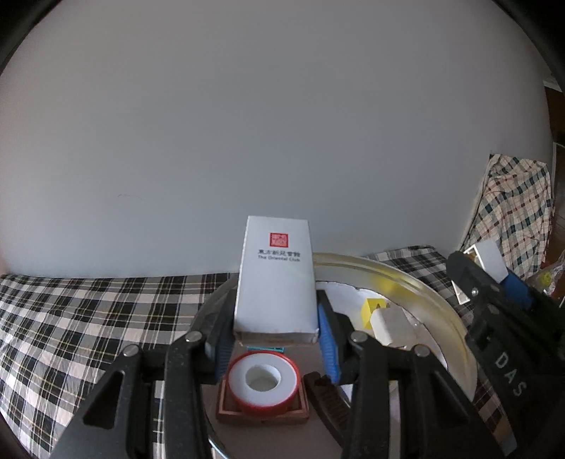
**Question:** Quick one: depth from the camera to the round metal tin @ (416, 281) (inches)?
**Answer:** 8.6in

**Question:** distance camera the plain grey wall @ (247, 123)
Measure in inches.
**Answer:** 9.7in

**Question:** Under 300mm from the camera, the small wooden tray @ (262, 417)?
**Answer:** yes

